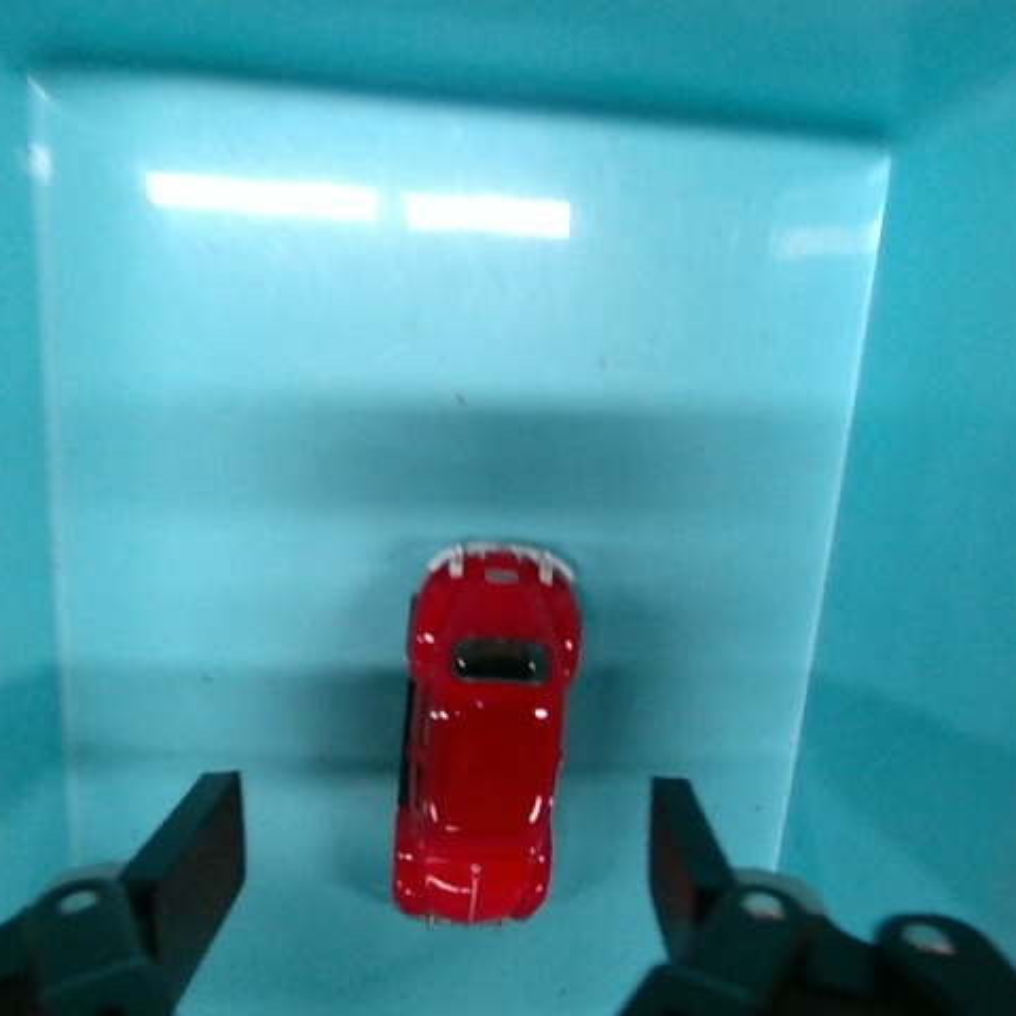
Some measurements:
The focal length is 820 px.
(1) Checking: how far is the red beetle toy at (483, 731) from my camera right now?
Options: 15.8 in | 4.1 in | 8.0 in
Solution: 8.0 in
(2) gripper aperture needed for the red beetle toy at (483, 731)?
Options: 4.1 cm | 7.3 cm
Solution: 4.1 cm
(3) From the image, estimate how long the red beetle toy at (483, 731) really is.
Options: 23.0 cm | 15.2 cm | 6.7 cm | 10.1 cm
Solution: 10.1 cm
